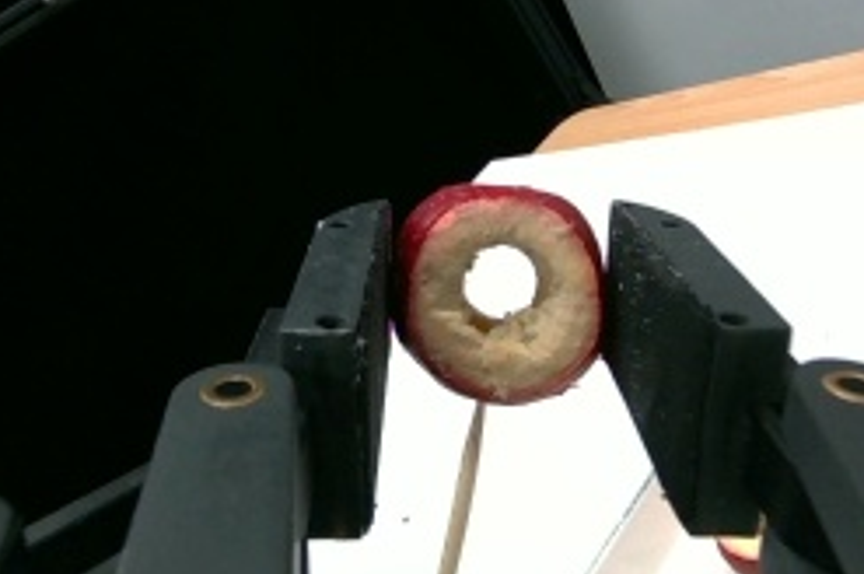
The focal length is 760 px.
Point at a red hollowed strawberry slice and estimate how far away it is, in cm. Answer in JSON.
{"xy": [505, 362], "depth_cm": 8.4}
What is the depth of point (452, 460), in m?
0.349
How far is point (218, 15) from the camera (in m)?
1.192
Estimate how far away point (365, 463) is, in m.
0.076
